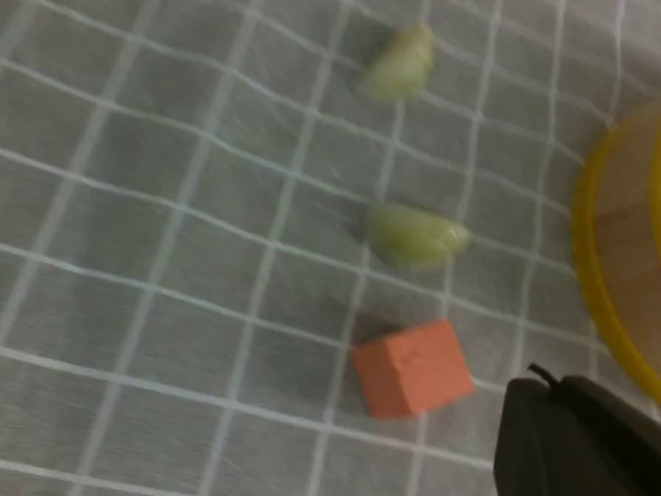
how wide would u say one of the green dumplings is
0.033m

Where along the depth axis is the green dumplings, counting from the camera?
0.332m

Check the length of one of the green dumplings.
0.052m

